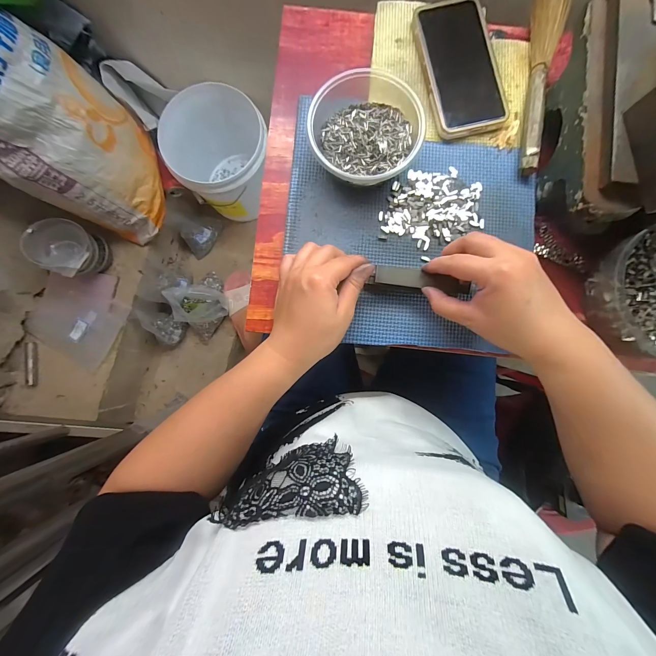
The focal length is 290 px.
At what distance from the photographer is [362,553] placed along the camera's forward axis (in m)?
0.172

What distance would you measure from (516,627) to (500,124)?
17.04 inches

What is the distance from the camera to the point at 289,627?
14.5 cm

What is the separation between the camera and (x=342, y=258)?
0.288m

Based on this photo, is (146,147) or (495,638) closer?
(495,638)

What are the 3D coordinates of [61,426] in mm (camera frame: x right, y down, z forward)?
(-654, 242, 718)

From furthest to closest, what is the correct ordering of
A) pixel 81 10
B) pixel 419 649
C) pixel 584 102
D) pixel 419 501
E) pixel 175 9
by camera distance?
pixel 81 10, pixel 175 9, pixel 584 102, pixel 419 501, pixel 419 649

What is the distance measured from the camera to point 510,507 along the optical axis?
0.194m

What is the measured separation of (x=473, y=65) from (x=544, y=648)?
49.2cm

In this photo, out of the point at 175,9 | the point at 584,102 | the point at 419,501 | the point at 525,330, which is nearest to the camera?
the point at 419,501

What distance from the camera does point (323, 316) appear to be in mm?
257

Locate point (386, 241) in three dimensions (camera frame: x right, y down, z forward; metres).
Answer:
(0.064, -0.095, 0.324)

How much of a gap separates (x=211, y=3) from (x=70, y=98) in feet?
1.085

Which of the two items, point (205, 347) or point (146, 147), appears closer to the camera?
point (146, 147)

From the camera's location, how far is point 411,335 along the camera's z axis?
31.9cm

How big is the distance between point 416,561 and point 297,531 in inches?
2.78

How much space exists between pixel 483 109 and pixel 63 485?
0.897 metres

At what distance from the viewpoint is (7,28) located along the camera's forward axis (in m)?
0.496

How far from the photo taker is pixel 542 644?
14.2 cm

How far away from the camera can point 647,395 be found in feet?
0.782

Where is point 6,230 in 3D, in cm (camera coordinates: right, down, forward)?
(-83.9, -25.4, 76.5)

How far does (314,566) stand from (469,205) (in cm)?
35.4

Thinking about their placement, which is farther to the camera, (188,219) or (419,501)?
(188,219)
